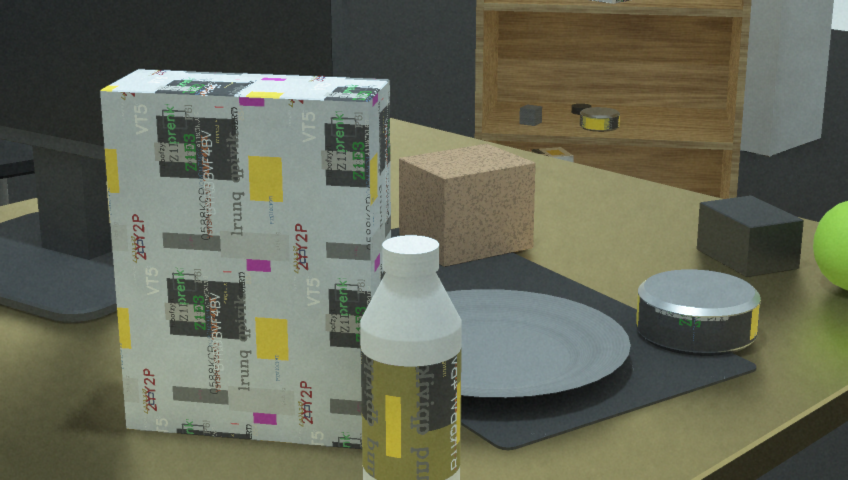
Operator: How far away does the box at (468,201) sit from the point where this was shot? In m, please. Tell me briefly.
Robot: 1.111 meters or so.
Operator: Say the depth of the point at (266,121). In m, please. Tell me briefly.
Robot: I'd estimate 0.767 meters.
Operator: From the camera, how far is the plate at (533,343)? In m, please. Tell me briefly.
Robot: The plate at (533,343) sits about 0.959 meters away.
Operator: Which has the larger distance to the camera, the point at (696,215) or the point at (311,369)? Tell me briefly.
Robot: That would be the point at (696,215).
